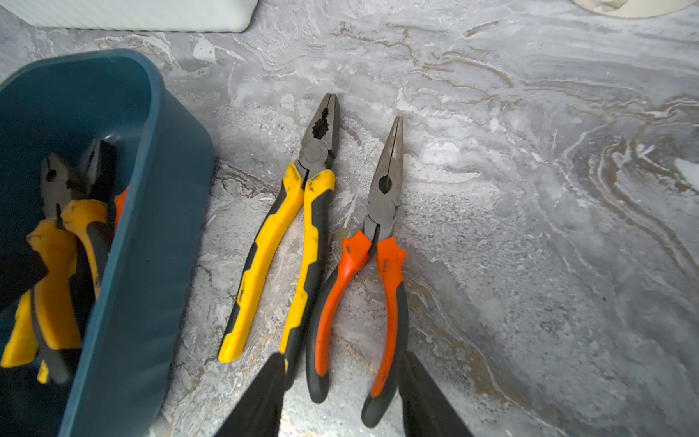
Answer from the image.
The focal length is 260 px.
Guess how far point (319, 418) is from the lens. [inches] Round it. Around 6 in
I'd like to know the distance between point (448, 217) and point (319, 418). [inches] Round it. Around 5 in
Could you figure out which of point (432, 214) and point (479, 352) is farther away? Point (432, 214)
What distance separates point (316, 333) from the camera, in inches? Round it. Around 6 in
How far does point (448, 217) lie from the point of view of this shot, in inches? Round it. Around 6 in
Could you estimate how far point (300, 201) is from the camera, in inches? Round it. Around 7 in
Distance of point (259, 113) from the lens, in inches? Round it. Around 8 in
